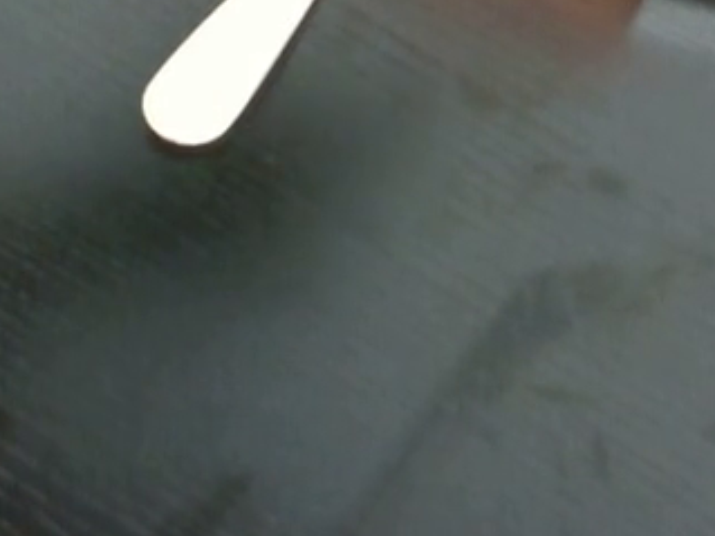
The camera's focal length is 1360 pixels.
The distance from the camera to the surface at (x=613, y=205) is 13.6 inches.
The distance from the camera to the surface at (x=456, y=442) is 11.9 inches.
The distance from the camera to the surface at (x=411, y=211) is 13.2 inches.
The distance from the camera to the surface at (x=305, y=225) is 12.9 inches.
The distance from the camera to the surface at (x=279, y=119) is 13.6 inches.
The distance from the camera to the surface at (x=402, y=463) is 11.8 inches.
